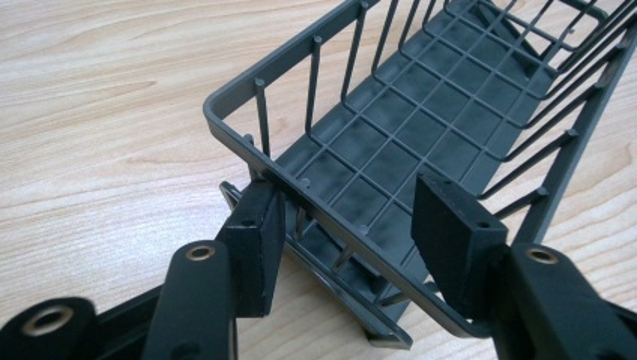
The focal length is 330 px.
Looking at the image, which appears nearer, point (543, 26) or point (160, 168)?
point (160, 168)

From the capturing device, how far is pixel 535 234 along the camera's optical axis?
0.284 feet

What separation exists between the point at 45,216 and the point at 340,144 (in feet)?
0.556

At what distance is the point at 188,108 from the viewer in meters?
0.216

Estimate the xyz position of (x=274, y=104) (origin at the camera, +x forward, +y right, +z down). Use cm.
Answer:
(22.4, -3.1, -5.2)

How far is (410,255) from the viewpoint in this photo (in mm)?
171

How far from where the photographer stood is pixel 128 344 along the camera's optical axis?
6.0cm

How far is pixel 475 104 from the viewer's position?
0.227 meters

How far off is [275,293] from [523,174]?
17.8 centimetres

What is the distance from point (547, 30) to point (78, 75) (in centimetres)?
37.5

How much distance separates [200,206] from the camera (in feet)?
0.614

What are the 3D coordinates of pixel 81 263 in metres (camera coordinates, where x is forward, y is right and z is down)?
(0.168, -0.123, 0.043)

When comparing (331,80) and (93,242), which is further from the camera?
(331,80)

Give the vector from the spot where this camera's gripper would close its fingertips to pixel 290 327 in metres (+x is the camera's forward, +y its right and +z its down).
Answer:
(0.050, -0.024, 0.067)

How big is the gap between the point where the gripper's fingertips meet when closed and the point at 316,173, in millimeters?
77

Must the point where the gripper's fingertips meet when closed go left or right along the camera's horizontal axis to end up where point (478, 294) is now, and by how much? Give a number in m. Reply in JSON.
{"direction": "right", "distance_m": 0.027}

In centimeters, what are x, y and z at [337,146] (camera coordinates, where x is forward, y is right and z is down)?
(20.0, 1.1, -2.1)

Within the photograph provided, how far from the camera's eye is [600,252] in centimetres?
19.6

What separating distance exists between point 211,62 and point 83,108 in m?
0.088

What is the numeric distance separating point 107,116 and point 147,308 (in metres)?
0.187

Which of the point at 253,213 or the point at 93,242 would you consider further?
the point at 93,242

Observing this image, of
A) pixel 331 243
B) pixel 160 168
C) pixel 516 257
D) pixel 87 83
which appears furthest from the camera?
pixel 87 83

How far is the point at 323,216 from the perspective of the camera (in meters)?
0.085

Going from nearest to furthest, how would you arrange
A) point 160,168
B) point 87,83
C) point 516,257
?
point 516,257, point 160,168, point 87,83

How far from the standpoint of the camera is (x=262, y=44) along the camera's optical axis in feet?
0.813

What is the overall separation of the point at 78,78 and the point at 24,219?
0.101 m

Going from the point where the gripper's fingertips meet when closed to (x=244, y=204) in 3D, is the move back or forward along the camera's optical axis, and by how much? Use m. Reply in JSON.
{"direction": "back", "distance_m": 0.030}
